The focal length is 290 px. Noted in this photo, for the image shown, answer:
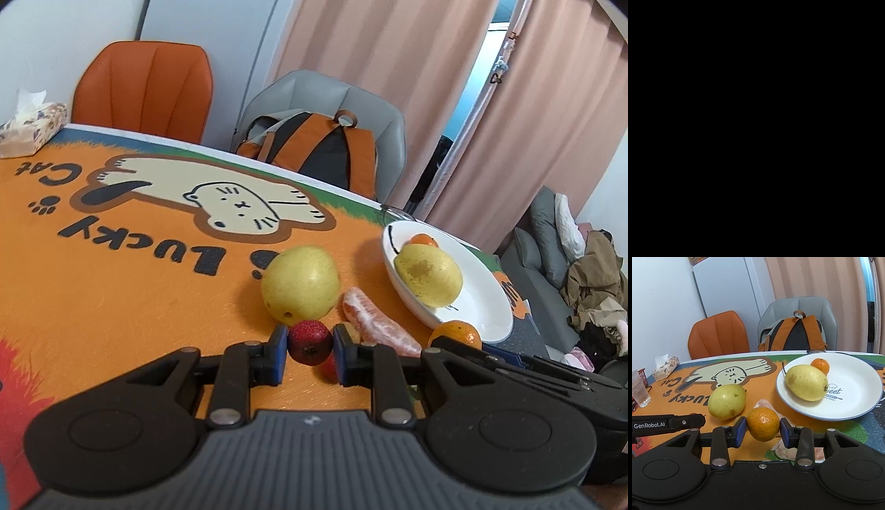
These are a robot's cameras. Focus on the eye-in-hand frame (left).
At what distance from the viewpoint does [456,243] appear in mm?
402

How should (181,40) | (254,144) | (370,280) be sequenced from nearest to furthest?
(370,280) → (254,144) → (181,40)

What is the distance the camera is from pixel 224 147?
1.002 metres

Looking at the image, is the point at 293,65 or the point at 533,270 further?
the point at 533,270

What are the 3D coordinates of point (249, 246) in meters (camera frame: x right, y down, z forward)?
(-0.064, -0.016, 0.300)

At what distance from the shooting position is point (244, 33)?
747mm

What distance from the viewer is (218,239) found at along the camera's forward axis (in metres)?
0.291

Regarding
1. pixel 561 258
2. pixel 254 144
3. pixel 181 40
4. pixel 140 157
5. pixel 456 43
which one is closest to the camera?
pixel 140 157

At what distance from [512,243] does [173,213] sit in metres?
2.158

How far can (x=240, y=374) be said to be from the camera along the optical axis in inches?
3.15

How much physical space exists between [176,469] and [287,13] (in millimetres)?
1101

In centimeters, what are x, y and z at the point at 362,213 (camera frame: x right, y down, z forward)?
(7.9, -7.5, 44.9)

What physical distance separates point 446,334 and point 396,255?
0.512 feet

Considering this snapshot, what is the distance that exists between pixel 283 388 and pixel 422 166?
159.8cm

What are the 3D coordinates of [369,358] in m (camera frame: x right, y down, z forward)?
(0.022, 0.037, 0.108)

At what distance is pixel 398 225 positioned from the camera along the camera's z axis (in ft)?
1.207

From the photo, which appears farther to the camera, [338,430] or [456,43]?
[456,43]

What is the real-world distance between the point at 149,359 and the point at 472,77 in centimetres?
183.4

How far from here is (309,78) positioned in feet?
2.451

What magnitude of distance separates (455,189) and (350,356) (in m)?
1.746

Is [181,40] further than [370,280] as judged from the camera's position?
Yes

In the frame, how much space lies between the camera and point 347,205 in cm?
45.4

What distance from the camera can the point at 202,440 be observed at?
0.164ft
